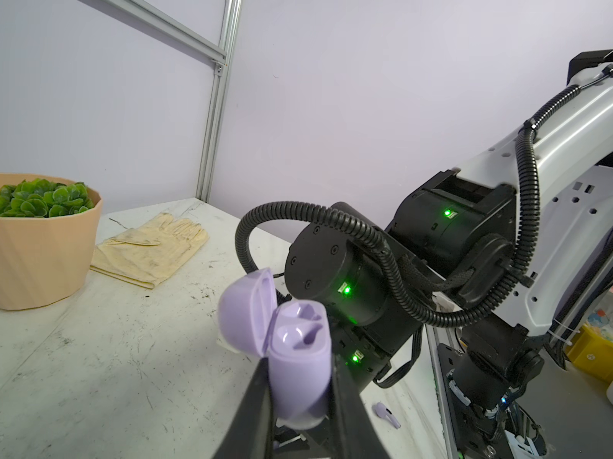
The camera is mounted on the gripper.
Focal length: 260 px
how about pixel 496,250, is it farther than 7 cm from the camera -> Yes
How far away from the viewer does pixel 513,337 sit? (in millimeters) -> 335 mm
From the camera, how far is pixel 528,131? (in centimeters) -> 20.8 cm
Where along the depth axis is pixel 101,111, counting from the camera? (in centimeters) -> 50.0 cm
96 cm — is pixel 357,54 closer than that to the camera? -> Yes
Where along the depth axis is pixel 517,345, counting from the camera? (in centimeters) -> 33.1 cm
